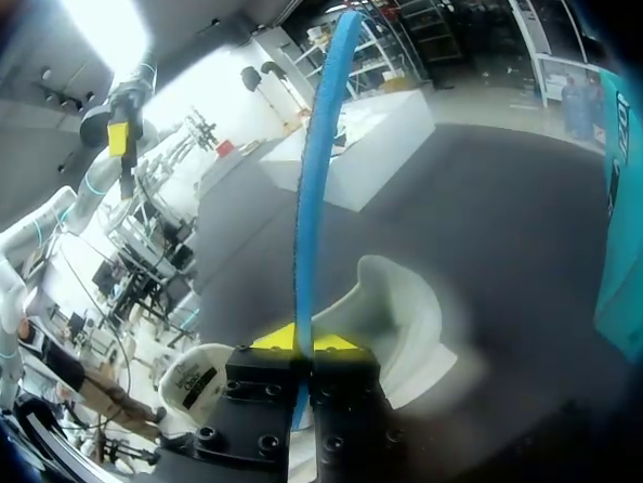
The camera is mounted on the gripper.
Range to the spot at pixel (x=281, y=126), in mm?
Estimated at 4300 millimeters.
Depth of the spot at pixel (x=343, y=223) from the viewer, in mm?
Roughly 378 millimeters from the viewpoint.
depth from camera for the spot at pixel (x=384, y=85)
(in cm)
Approximately 247.1 centimeters.
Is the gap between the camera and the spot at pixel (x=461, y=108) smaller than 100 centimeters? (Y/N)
N
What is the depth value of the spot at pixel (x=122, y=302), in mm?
About 1355 millimeters.
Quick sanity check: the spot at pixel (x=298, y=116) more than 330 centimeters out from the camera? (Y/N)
Y
